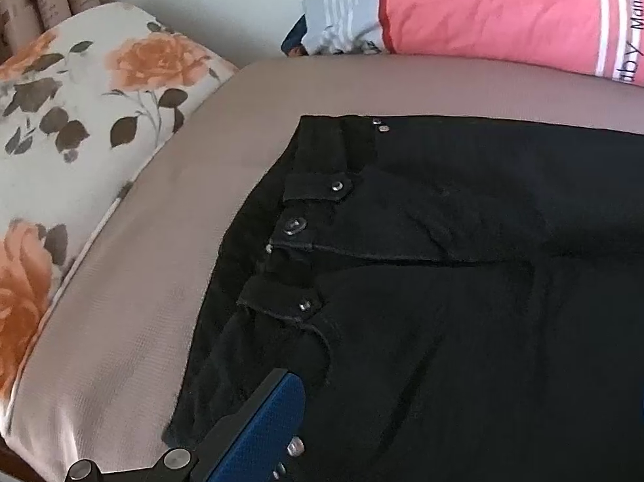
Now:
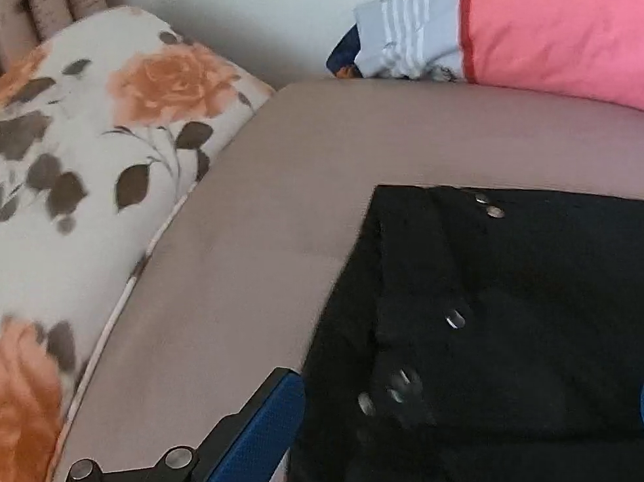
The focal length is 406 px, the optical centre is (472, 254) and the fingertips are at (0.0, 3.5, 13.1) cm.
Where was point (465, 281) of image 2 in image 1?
[350, 166]
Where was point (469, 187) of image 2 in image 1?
[370, 116]
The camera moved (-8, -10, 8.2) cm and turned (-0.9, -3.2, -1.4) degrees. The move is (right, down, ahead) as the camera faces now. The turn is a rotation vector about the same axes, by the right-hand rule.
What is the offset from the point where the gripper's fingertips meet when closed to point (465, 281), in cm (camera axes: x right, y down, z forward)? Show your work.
Match in image 1: (350, 166)
Lens distortion: small
Corrected for the turn = (350, 166) rotated by (0.9, 3.2, 1.4) degrees = (376, 158)
Parallax in y = 158 − 281 = -123 px
Pixels from centre = 158 − 254 = -96 px
Depth = (focal length × move down − pixels from centre × move ahead) / parallax = (406 × (-10) − (-96) × 8.2) / (-123) = (-4060 − (-787.2)) / (-123) = -3272.8 / (-123) = 26.6 cm
Right of the camera = (x − centre x) × depth / focal length = (465 − 472) × 26.6 / 406 = -0.5 cm
Down from the camera = (y − centre y) × depth / focal length = (281 − 254) × 26.6 / 406 = 1.8 cm
Offset = (right, down, depth) − fingertips = (-0.5, 1.8, 26.6) − (0.0, 3.5, 13.1) = (-0.5, -1.7, 13.5) cm
Between the fingers? no
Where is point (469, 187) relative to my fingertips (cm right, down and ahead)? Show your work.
Match in image 1: (370, 116)
Lens distortion: too large to triangulate
Estimated depth ≈ 32.3 cm
Right of the camera = (x − centre x) × depth / focal length = (469 − 472) × 32.3 / 406 = -0.2 cm
Down from the camera = (y − centre y) × depth / focal length = (187 − 254) × 32.3 / 406 = -5.3 cm
Offset = (right, down, depth) − fingertips = (-0.2, -5.3, 32.3) − (0.0, 3.5, 13.1) = (-0.2, -8.8, 19.2) cm
Between the fingers? no
